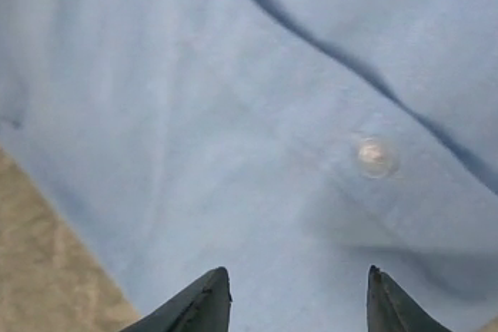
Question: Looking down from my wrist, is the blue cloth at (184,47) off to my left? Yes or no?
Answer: Yes

